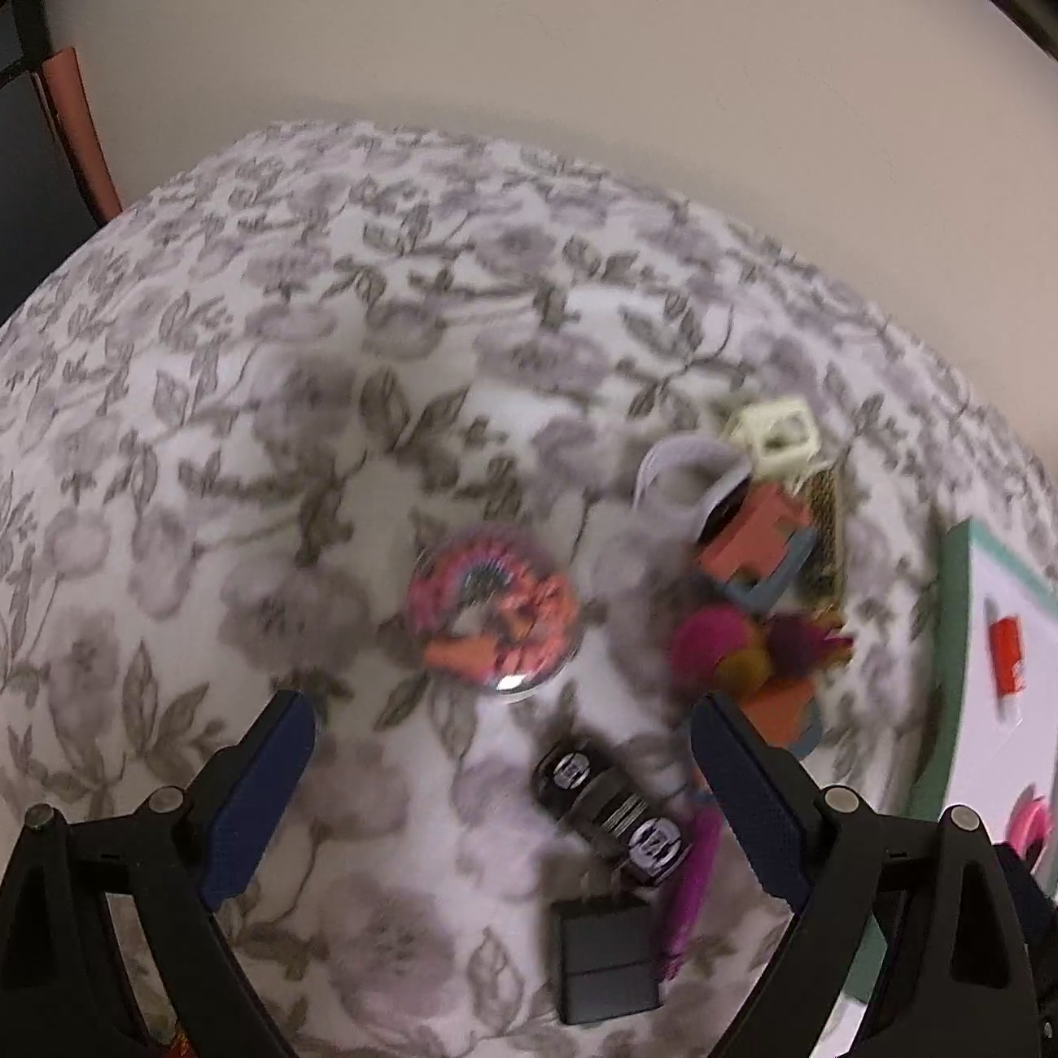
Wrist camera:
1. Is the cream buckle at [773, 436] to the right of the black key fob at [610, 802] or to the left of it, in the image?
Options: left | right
right
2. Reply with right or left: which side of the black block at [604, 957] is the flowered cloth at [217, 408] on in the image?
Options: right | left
left
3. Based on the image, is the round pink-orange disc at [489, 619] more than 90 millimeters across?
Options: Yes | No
No
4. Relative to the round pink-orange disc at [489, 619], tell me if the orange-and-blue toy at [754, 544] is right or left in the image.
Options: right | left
right
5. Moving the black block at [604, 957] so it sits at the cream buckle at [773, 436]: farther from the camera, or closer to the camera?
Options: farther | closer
farther
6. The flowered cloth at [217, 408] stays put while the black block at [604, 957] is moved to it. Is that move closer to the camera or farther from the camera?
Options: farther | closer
farther
